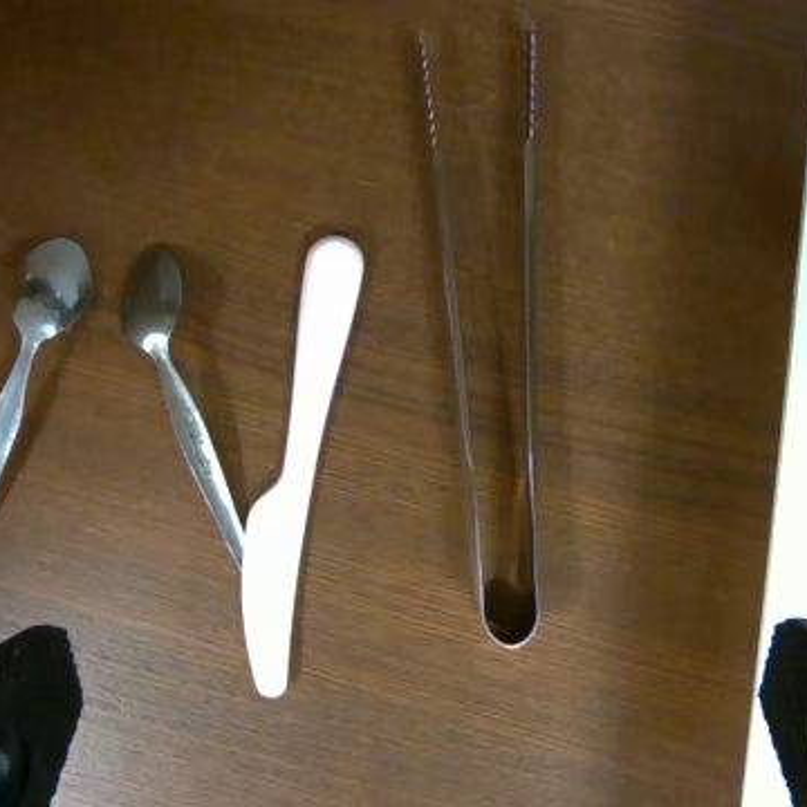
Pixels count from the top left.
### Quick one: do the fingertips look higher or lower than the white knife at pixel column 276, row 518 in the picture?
The fingertips are lower in the picture.

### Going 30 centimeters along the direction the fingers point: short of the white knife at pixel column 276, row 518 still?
no

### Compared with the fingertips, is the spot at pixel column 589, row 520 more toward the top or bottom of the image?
The spot at pixel column 589, row 520 is closer to the top edge than the fingertips.

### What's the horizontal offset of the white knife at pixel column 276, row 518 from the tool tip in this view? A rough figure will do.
The TCP must translate sideways to align with the white knife at pixel column 276, row 518, by 2 inches left.

